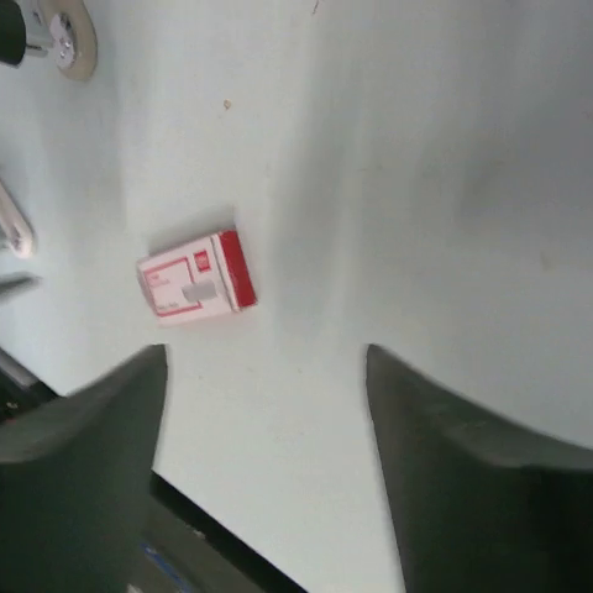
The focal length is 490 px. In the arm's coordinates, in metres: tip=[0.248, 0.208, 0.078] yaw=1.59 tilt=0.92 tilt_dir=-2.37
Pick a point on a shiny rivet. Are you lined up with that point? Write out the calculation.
Shiny rivet: pixel (64, 52)
Where the gripper would land if lowered straight down: (370, 310)
Gap right in the picture ~ -0.194 m
Gap up in the picture ~ 0.122 m
Picture right, in the arm's axes = (cos(yaw), sin(yaw)) = (cos(1.59), sin(1.59)) = (-0.019, 1.000)
Picture up, in the arm's axes = (-sin(yaw), cos(yaw)) = (-1.000, -0.019)
Move = gap right * picture right + gap up * picture up = -0.194 * (-0.019, 1.000) + 0.122 * (-1.000, -0.019) = (-0.118, -0.196) m
Goal = tip + move = (0.248, 0.208) + (-0.118, -0.196) = (0.130, 0.012) m
Distance to move = sqrt((-0.118)**2 + (-0.196)**2) = 0.229 m
Lined up (within 0.02 m)? 0.229 >= 0.02, so no
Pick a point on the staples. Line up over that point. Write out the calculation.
Staples: pixel (199, 290)
Where the gripper would land if lowered straight down: (370, 310)
Gap right in the picture ~ -0.091 m
Gap up in the picture ~ -0.004 m
Picture right, in the arm's axes = (cos(yaw), sin(yaw)) = (cos(1.59), sin(1.59)) = (-0.019, 1.000)
Picture up, in the arm's axes = (-sin(yaw), cos(yaw)) = (-1.000, -0.019)
Move = gap right * picture right + gap up * picture up = -0.091 * (-0.019, 1.000) + (-0.004) * (-1.000, -0.019) = (0.006, -0.091) m
Goal = tip + move = (0.248, 0.208) + (0.006, -0.091) = (0.254, 0.117) m
Distance to move = sqrt(0.006**2 + (-0.091)**2) = 0.091 m
Lined up before moving (within 0.02 m)? 0.091 >= 0.02, so no
